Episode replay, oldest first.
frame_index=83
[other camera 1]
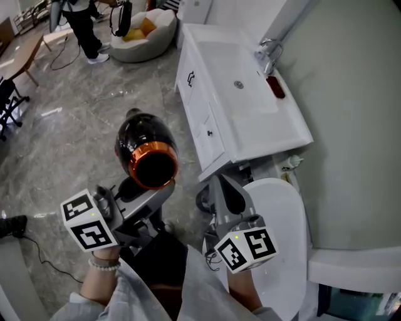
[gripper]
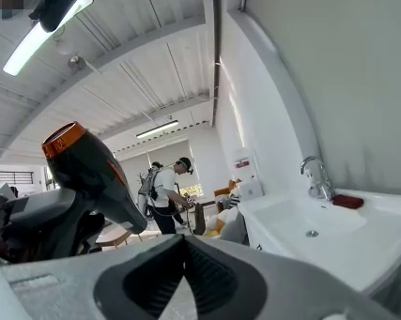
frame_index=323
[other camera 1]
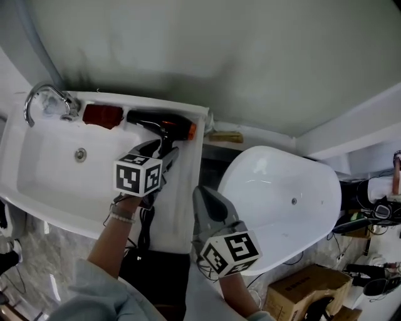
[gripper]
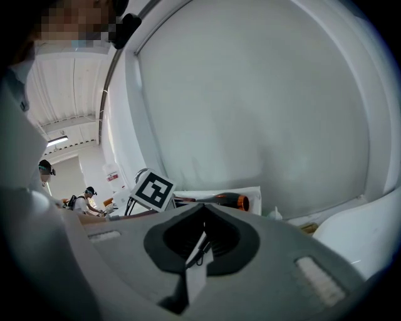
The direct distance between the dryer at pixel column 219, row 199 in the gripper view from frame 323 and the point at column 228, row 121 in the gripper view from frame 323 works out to 0.39 m.
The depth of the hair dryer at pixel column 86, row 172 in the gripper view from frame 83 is 0.15 m.
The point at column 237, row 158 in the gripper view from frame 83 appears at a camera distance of 2.07 m.
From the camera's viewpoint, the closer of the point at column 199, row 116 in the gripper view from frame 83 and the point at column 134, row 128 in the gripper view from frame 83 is the point at column 134, row 128 in the gripper view from frame 83.
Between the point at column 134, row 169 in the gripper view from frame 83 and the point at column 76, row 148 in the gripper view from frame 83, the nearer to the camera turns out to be the point at column 76, row 148 in the gripper view from frame 83.
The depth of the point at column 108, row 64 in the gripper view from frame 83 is 1.41 m.
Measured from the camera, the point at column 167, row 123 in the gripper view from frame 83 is 3.50 m away.
